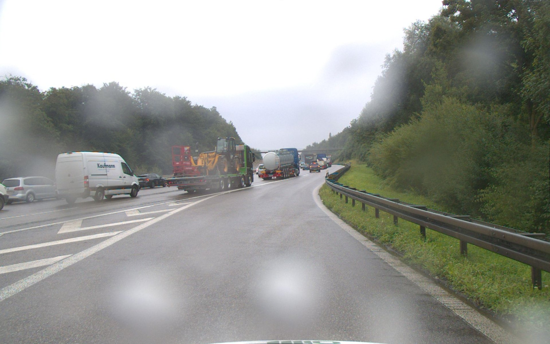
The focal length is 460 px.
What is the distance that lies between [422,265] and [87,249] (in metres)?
6.15

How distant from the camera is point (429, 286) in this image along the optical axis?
6.15 m

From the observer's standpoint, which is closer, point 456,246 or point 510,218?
point 456,246

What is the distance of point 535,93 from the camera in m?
10.6

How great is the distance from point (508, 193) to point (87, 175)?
781 inches

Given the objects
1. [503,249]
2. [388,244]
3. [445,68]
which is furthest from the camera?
[445,68]

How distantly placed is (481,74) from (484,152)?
3287 mm

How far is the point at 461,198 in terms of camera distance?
1713 cm

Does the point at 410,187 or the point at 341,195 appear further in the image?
the point at 410,187

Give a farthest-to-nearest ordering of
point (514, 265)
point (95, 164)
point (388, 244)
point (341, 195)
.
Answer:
1. point (95, 164)
2. point (341, 195)
3. point (388, 244)
4. point (514, 265)

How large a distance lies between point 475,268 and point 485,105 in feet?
59.3

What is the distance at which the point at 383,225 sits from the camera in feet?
33.9

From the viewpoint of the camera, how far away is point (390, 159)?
3223cm

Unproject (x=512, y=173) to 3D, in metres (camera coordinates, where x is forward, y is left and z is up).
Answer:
(13.40, -6.76, -0.13)

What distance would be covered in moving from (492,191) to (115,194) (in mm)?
20014

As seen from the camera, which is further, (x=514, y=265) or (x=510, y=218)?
(x=510, y=218)

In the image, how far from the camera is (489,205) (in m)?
15.5

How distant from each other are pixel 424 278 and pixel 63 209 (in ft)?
58.8

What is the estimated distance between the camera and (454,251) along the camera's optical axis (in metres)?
7.76

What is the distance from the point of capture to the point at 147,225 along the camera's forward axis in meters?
12.6

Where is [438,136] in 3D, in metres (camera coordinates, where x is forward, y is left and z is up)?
(19.14, -6.60, 1.28)

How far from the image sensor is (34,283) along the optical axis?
20.5 feet

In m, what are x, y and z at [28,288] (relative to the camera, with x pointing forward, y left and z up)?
(5.98, 3.25, -1.47)
